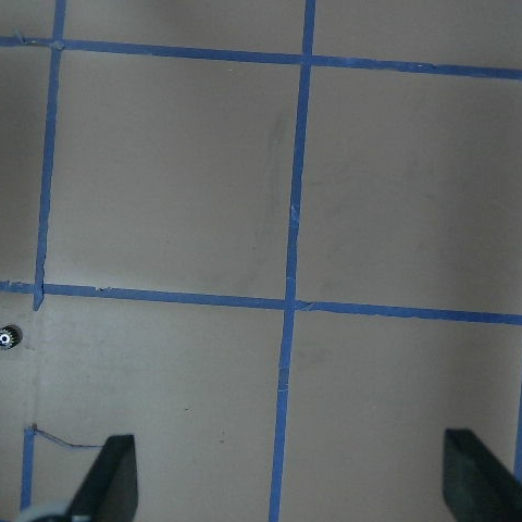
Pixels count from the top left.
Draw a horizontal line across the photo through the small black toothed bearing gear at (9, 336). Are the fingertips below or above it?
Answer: The fingertips appear below the small black toothed bearing gear at (9, 336) in the photo.
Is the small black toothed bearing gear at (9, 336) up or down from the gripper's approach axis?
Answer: Move the gripper down.
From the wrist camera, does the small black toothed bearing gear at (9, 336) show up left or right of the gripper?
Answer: I'd say left.
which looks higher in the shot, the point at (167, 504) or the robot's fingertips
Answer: In the shot, the robot's fingertips appear higher than the point at (167, 504).
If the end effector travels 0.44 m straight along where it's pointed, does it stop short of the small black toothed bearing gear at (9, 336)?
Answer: no
